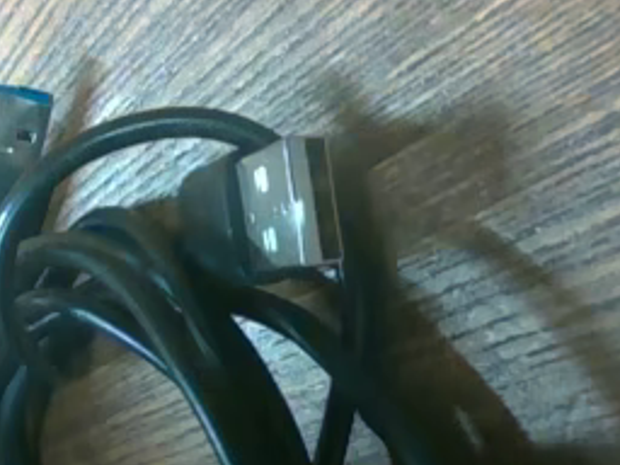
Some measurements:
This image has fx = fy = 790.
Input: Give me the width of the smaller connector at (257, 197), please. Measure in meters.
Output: ~0.014 meters.
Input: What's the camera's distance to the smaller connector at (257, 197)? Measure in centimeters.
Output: ~8.7 centimeters.
